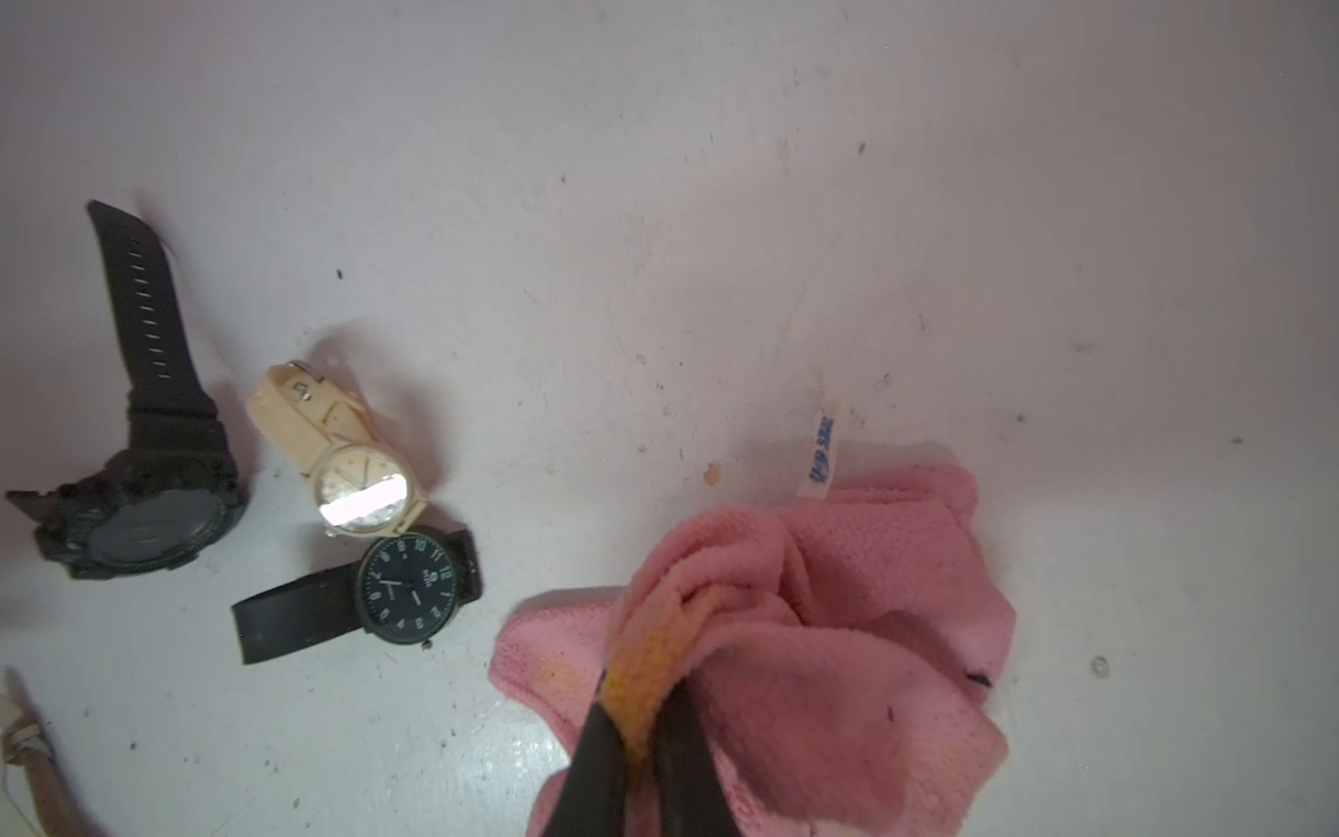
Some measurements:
[request] Width of the yellow dial located at x=360, y=480 please. Answer in a sentence.
[reply] From the image, the width of the yellow dial located at x=360, y=480 is estimated at 3.2 centimetres.
[request] What is the depth value of the black watch located at x=127, y=521? Answer in a sentence.
[reply] The z-distance from the camera to the black watch located at x=127, y=521 is 16.7 centimetres.
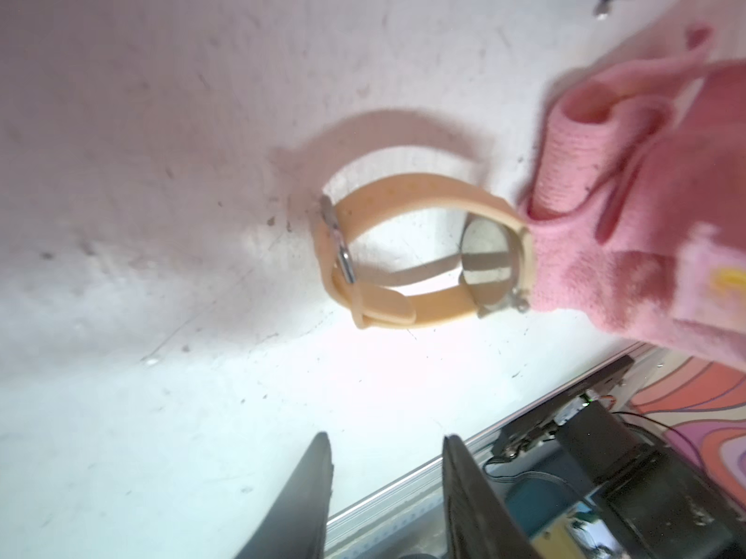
[request] Width of the beige watch located at x=495, y=284 please. Answer in a sentence.
[reply] From the image, the width of the beige watch located at x=495, y=284 is estimated at 6.1 centimetres.
[request] What is the depth value of the beige watch located at x=495, y=284? Answer in a sentence.
[reply] The z-distance from the camera to the beige watch located at x=495, y=284 is 10.6 centimetres.
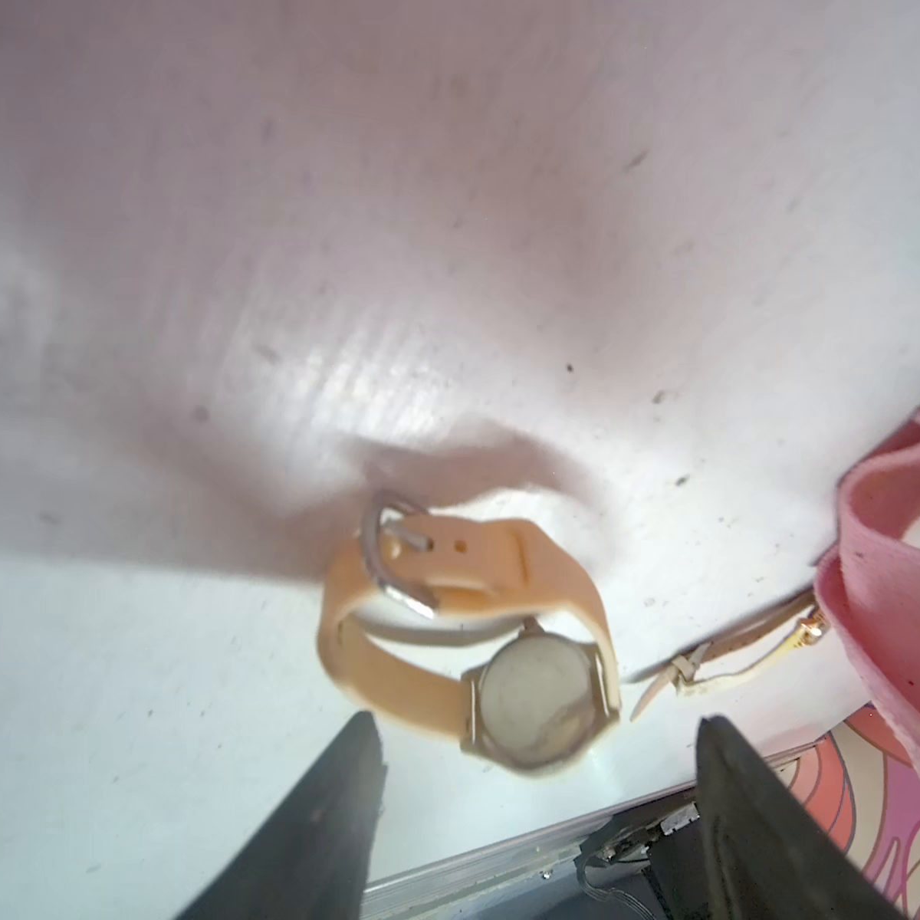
[request] Width of the beige rubber-strapped watch located at x=533, y=704 please. Answer in a sentence.
[reply] From the image, the width of the beige rubber-strapped watch located at x=533, y=704 is estimated at 6.6 centimetres.
[request] What is the depth value of the beige rubber-strapped watch located at x=533, y=704? Answer in a sentence.
[reply] The z-distance from the camera to the beige rubber-strapped watch located at x=533, y=704 is 11.8 centimetres.
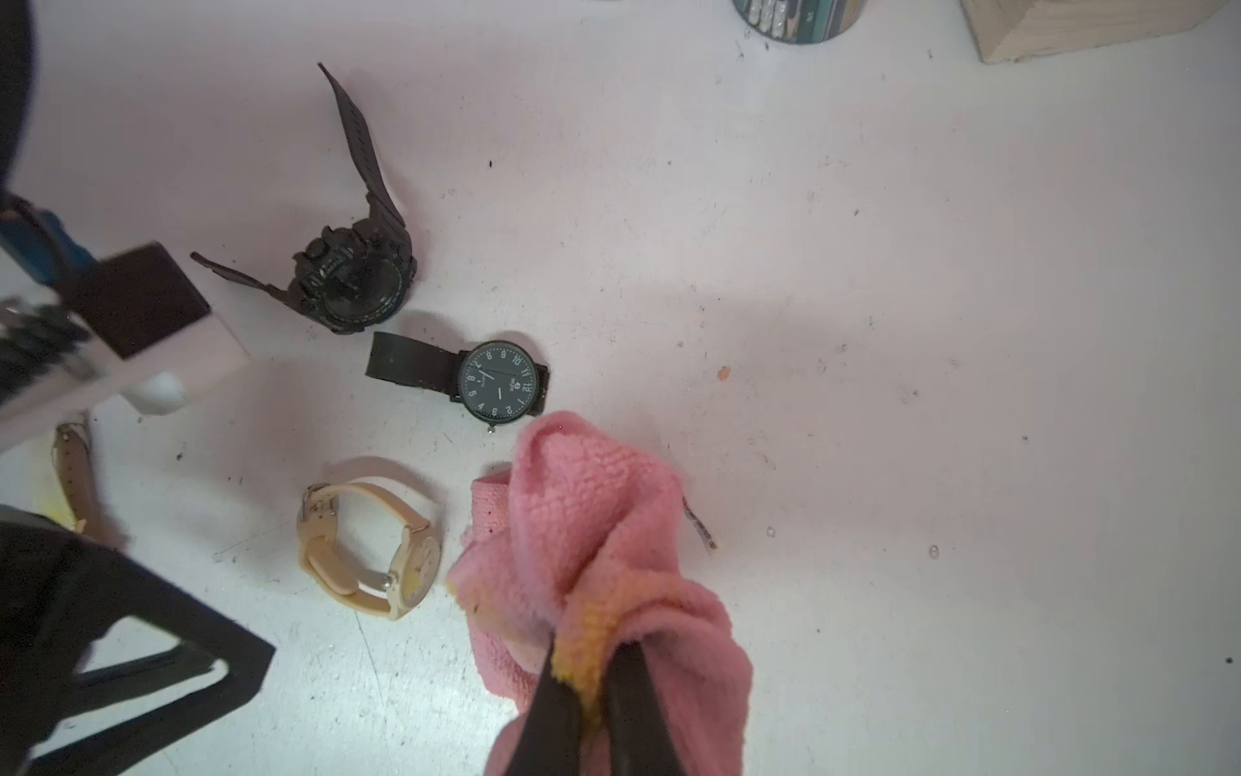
[request] What is the depth value of the beige watch located at x=415, y=561? Answer in a sentence.
[reply] The z-distance from the camera to the beige watch located at x=415, y=561 is 20.1 centimetres.
